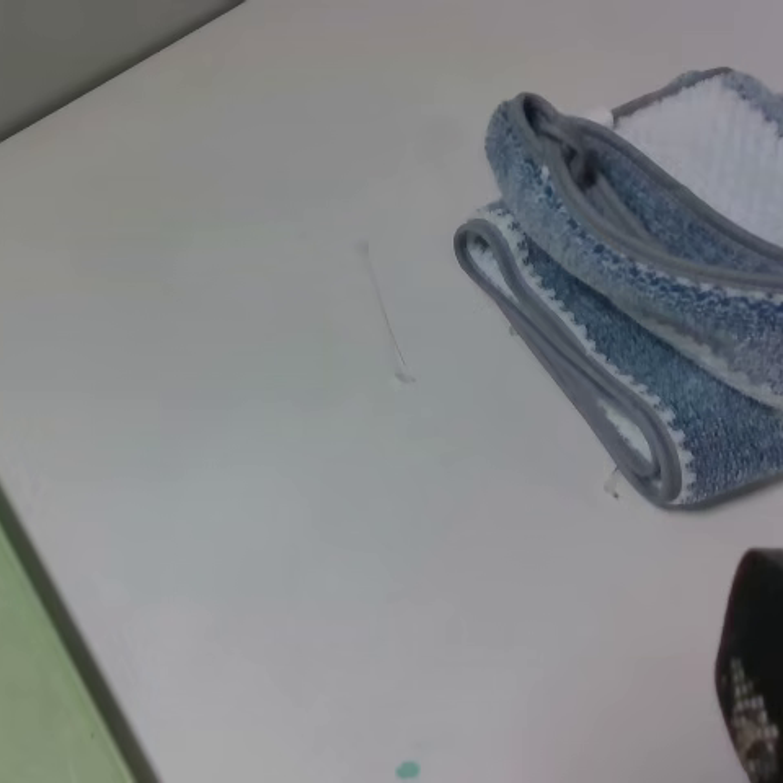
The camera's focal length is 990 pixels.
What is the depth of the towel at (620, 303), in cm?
43.2
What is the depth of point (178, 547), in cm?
45.3
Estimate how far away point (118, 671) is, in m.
0.429
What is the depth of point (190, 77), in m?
0.599
